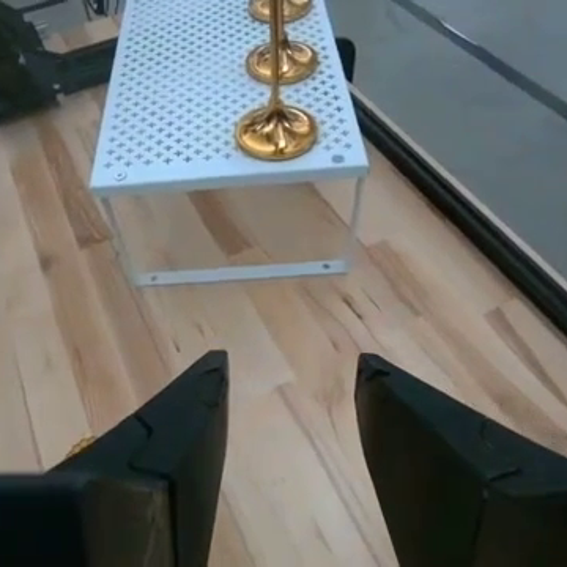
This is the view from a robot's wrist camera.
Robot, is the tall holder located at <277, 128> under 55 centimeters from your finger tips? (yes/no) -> yes
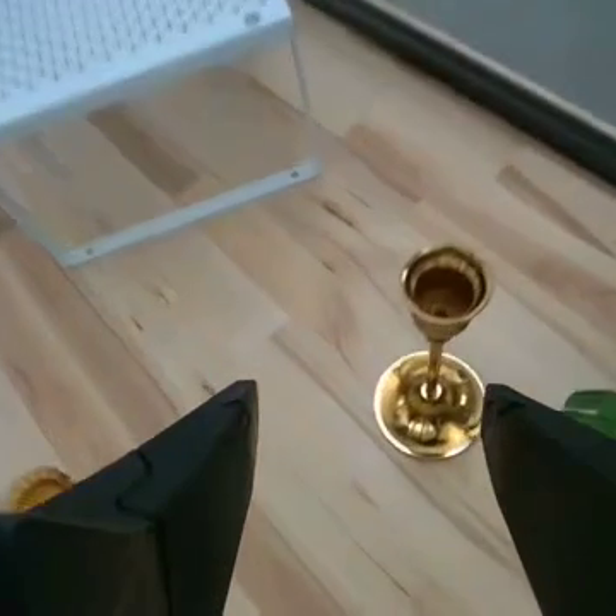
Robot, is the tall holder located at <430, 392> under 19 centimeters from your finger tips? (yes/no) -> no
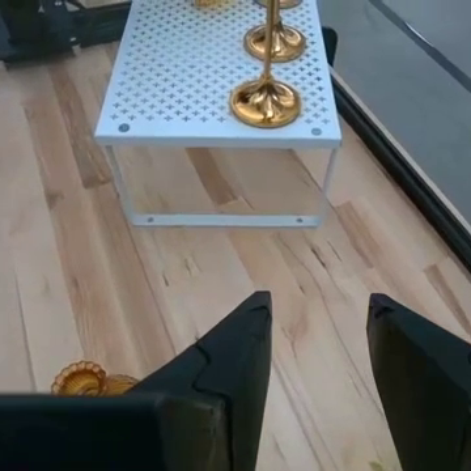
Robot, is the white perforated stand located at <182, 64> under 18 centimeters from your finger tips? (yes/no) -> no
